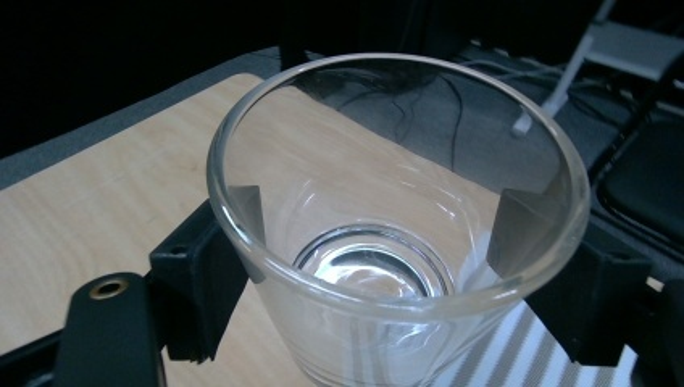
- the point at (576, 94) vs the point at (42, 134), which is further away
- The point at (576, 94)
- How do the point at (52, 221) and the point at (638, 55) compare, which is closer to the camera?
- The point at (52, 221)
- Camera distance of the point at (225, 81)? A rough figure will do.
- 2 feet
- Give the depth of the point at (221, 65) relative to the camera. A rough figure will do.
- 5 feet
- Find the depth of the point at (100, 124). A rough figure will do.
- 4 feet
